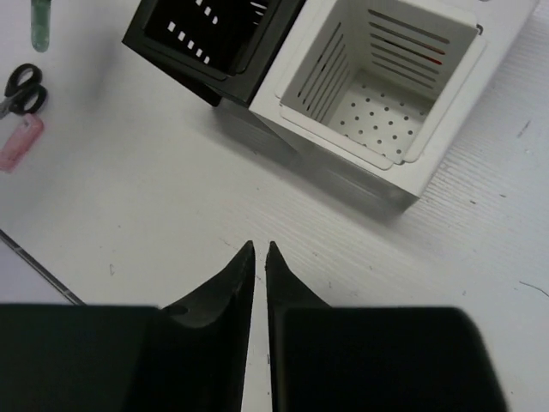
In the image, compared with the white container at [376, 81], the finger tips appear lower.
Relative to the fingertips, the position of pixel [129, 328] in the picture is lower.
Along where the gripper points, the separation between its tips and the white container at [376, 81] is 17.5 cm.
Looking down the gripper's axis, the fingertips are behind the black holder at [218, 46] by 21.0 cm.
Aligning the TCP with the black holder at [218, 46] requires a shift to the left.
